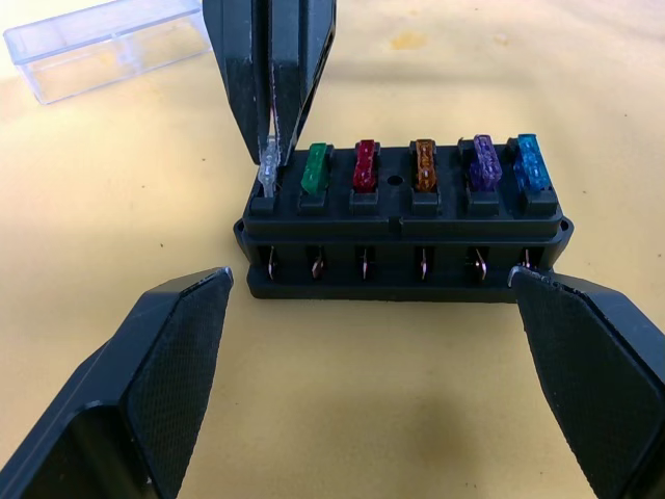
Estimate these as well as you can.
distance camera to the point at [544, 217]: 11.0 centimeters.
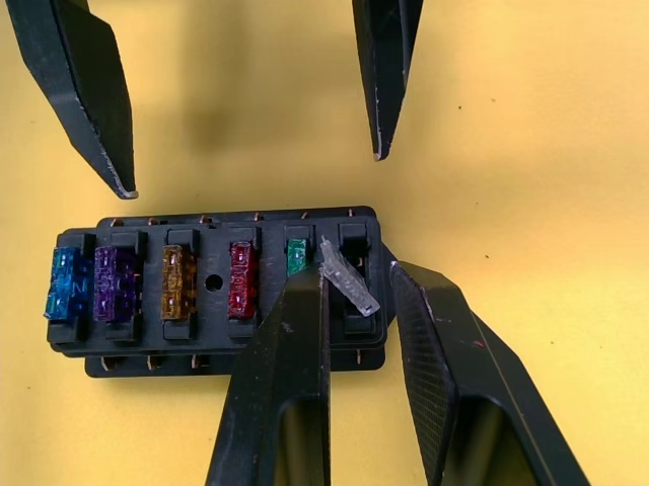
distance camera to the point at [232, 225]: 11.8 centimeters.
